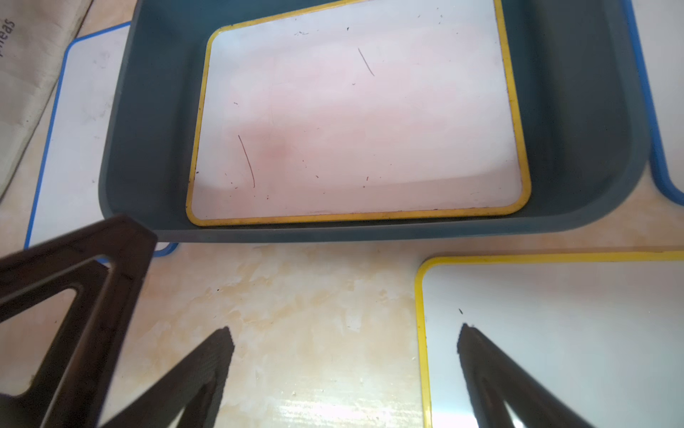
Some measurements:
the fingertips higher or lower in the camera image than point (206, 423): higher
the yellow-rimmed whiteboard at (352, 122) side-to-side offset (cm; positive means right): 1
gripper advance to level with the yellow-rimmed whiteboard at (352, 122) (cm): 18
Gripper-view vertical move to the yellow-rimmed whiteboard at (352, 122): up
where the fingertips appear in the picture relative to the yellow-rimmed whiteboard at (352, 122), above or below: below
